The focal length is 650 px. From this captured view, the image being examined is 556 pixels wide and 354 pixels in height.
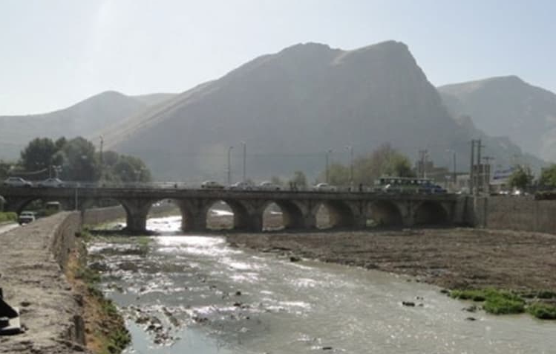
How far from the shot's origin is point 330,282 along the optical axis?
118 feet

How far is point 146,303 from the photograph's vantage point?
27.6m

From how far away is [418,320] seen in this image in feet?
79.7

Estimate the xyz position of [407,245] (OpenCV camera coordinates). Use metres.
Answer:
(11.75, 6.20, 58.18)

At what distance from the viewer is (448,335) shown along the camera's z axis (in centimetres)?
2151

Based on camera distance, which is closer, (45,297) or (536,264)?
(45,297)

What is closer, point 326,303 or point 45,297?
point 45,297

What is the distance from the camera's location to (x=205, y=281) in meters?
35.6

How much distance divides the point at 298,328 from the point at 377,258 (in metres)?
25.9

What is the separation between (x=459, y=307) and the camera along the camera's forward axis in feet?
89.9

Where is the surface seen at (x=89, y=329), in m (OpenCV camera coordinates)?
(-4.79, 3.86, 16.94)

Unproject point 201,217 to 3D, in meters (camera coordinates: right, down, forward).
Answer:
(-9.23, 4.89, 79.54)

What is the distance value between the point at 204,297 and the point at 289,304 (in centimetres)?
446

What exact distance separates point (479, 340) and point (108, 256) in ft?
107

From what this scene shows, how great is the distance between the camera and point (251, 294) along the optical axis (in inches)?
1220

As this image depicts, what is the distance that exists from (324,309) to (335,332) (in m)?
4.61

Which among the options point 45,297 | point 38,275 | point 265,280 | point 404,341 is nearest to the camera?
point 45,297

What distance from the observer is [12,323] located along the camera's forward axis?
355 inches

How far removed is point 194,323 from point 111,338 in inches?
219

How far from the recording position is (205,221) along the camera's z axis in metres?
80.3

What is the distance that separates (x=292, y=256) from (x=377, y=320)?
2643 centimetres

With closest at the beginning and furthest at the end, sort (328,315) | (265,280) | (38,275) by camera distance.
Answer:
(38,275) → (328,315) → (265,280)

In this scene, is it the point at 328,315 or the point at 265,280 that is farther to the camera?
the point at 265,280
